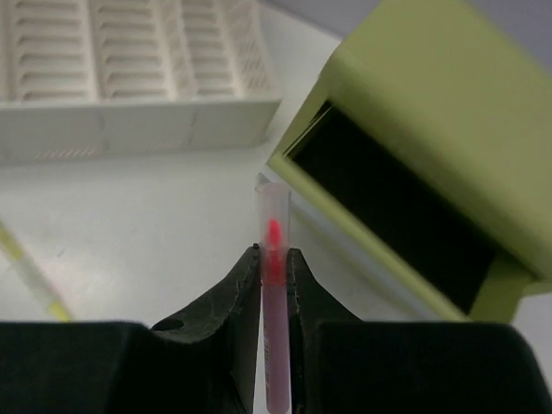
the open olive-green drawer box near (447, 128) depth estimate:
10.5in
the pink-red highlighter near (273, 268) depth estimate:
5.8in
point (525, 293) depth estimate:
12.6in
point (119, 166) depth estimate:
14.6in
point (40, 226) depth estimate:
12.9in
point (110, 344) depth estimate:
1.3in
